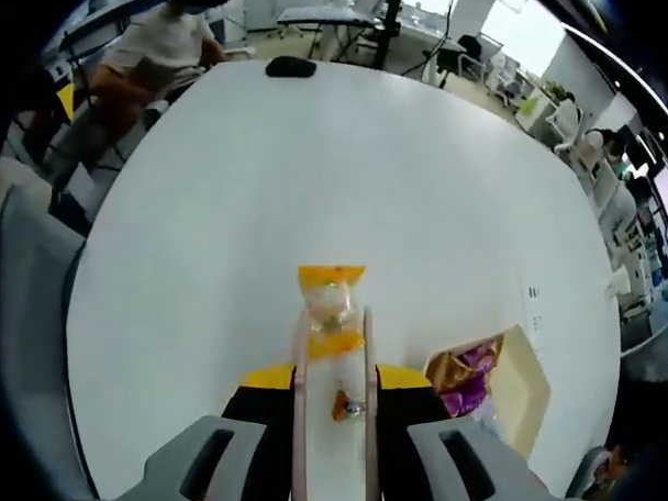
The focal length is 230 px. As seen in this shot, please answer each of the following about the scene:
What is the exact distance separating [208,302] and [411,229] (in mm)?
207

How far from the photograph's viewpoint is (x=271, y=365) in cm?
16.3

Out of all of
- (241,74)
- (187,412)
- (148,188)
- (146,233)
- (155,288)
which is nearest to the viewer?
(187,412)

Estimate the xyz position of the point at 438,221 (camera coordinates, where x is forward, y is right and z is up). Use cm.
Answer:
(24.1, 11.7, 3.3)

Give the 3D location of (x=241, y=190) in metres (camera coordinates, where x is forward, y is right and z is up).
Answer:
(0.225, -0.097, 0.063)

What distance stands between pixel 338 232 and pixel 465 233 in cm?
15.0

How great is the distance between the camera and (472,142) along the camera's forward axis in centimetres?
33.3

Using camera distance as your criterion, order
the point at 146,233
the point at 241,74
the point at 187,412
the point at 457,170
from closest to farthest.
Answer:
the point at 187,412, the point at 146,233, the point at 457,170, the point at 241,74

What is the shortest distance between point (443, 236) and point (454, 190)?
0.081 metres

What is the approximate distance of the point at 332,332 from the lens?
0.167 m

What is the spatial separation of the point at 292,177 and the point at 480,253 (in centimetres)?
22.9

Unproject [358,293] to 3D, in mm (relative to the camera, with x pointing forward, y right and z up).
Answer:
(196, 21, -37)

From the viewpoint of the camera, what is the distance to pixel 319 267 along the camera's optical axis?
0.188 metres

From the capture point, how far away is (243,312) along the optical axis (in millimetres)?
177

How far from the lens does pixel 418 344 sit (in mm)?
183

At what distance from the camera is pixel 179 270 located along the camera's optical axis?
0.597 ft

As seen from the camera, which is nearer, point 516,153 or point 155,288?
point 155,288

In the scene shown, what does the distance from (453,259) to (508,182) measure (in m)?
0.228

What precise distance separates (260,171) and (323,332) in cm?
18.0

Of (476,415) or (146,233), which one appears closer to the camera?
(476,415)

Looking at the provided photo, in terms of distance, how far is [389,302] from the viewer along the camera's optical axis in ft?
0.643

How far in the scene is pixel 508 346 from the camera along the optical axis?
6.80 inches
